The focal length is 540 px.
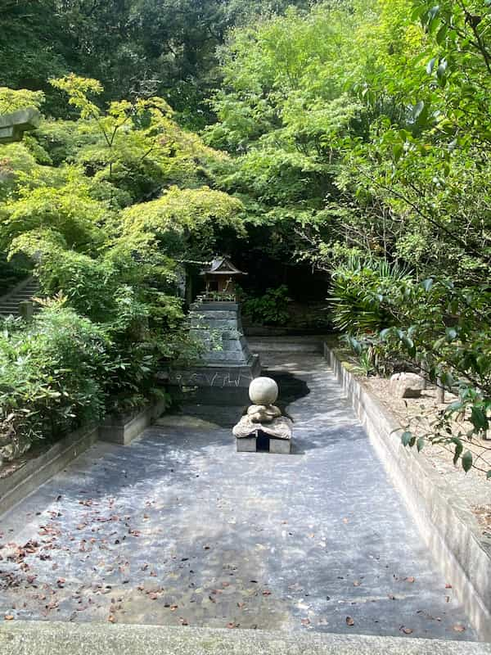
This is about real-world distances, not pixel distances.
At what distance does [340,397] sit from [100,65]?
15.5m

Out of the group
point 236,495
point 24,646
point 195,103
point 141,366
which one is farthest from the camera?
point 195,103

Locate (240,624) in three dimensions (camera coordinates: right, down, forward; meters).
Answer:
(-0.03, 1.83, 3.33)

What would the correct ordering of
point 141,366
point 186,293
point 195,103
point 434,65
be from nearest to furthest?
point 434,65 < point 141,366 < point 186,293 < point 195,103

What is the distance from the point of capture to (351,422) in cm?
889

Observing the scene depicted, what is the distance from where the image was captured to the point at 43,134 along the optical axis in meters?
12.2

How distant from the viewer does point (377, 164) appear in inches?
274

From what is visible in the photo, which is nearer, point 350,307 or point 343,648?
point 343,648

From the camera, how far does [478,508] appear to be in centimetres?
404

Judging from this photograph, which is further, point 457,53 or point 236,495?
point 236,495

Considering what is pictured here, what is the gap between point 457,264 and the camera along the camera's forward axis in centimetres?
807

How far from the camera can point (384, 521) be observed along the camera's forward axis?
5.00 metres

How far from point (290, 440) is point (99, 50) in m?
18.5

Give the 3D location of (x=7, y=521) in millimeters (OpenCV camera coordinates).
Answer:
(-2057, 1675, 4656)

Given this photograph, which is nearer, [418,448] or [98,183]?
[418,448]

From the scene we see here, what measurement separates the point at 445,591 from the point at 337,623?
881mm

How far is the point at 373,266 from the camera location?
8930mm

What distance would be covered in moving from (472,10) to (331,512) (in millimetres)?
4307

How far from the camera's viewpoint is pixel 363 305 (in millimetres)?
3096

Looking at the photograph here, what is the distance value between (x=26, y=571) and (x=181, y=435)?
13.9 feet

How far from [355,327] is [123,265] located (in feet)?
14.8

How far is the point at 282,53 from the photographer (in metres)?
15.3

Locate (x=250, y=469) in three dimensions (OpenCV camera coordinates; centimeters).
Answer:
(6, 175, 664)
